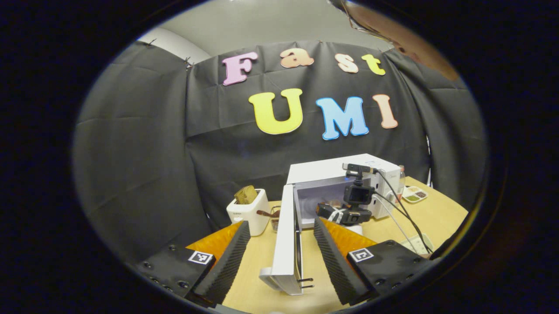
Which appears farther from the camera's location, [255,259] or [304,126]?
[304,126]

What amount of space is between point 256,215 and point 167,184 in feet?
1.860

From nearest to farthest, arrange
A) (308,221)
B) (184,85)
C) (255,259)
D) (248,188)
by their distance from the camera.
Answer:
(255,259) < (308,221) < (248,188) < (184,85)

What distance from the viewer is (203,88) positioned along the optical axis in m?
0.836

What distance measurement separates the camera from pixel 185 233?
2.008 feet

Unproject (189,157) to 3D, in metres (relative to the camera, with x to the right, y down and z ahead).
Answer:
(-0.603, -0.014, 0.809)

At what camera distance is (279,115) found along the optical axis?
2.813 ft

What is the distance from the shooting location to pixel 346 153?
0.865m

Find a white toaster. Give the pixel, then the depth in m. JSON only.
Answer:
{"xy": [248, 211], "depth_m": 0.501}

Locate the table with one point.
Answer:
(436,213)

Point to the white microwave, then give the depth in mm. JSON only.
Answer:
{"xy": [336, 172], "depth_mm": 488}

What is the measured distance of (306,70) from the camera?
825 mm

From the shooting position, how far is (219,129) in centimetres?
84.2

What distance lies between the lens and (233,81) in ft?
2.803

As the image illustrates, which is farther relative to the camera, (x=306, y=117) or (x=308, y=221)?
(x=306, y=117)

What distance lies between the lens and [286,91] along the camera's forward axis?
839mm

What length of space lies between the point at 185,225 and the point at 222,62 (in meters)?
1.428

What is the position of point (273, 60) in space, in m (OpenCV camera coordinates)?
(-0.041, -0.895, 0.849)

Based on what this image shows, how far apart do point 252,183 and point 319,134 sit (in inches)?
22.11

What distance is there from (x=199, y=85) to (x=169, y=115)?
1.291 ft
